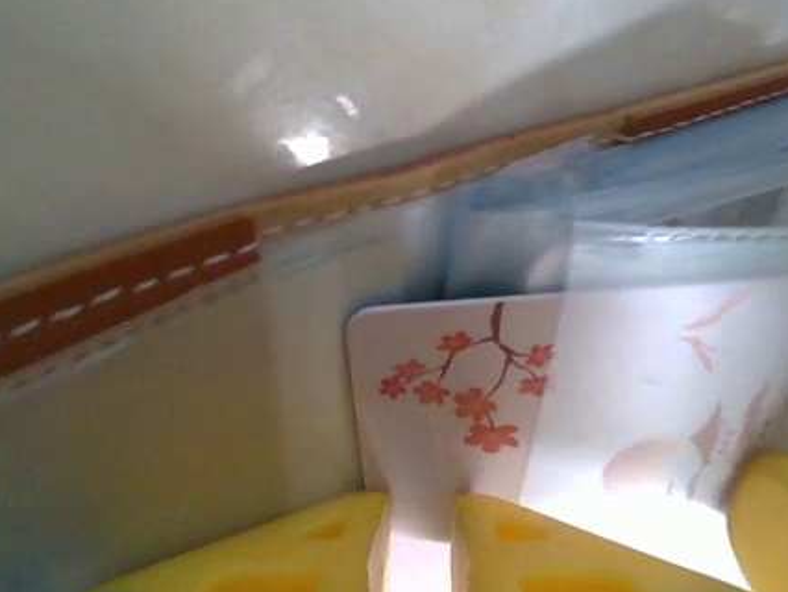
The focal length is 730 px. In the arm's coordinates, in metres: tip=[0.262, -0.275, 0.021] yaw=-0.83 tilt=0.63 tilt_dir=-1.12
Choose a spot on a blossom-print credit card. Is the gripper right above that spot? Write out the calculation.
Blossom-print credit card: at (472, 385)
Spot straight below the gripper: (419, 527)
Error right in the image ≈ 0.005 m
Error up in the image ≈ 0.024 m
Image right, in the arm's axes = (cos(yaw), sin(yaw)) = (cos(-0.83), sin(-0.83)) = (0.675, -0.738)
Image up, in the arm's axes = (-sin(yaw), cos(yaw)) = (0.738, 0.675)
Move = error right × image right + error up × image up = 0.005 × (0.675, -0.738) + 0.024 × (0.738, 0.675) = (0.021, 0.013) m
Goal = tip + move = (0.262, -0.275) + (0.021, 0.013) = (0.283, -0.262) m
Distance to move = √(0.021² + 0.013²) = 0.025 m
Lined up (within 0.02 m)? 0.025 ≥ 0.02, so no
